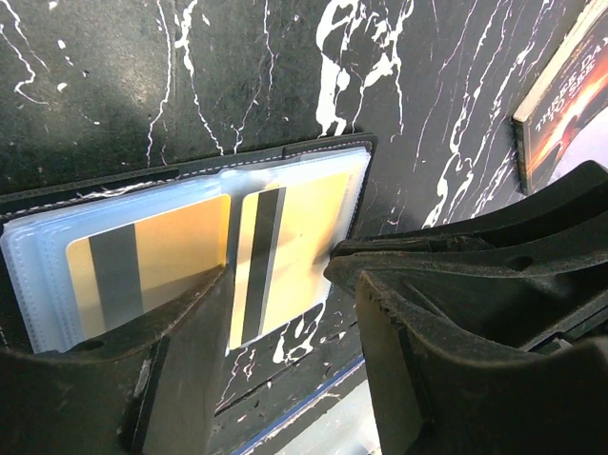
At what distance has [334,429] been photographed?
42.8cm

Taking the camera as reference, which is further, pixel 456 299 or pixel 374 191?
pixel 374 191

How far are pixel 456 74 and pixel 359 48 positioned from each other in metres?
0.092

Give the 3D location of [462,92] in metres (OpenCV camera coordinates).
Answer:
(0.096, -0.082, 0.228)

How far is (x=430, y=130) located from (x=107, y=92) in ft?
0.597

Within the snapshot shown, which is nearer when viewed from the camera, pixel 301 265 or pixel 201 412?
pixel 201 412

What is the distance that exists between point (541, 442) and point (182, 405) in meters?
0.076

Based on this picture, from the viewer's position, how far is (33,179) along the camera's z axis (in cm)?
9.1

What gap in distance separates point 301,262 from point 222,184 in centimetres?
6.8

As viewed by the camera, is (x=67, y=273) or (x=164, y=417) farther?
(x=67, y=273)

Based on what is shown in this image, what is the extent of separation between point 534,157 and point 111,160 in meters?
0.416

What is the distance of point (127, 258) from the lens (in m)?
0.116

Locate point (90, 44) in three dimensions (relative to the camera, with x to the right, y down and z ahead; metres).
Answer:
(-0.050, -0.043, 0.086)

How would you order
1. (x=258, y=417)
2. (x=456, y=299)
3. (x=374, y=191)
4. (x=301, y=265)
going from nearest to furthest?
1. (x=456, y=299)
2. (x=301, y=265)
3. (x=374, y=191)
4. (x=258, y=417)

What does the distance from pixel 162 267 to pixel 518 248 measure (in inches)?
5.23

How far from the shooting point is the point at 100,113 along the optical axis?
3.73 inches

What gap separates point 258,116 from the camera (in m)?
0.130

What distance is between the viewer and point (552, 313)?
0.462 feet

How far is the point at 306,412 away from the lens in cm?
32.3

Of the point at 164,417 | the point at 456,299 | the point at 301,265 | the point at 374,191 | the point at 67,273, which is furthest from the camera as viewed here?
the point at 374,191

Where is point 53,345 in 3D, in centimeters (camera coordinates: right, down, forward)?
(-7.8, 3.7, 11.4)

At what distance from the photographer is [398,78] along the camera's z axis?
176mm

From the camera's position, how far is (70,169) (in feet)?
0.316
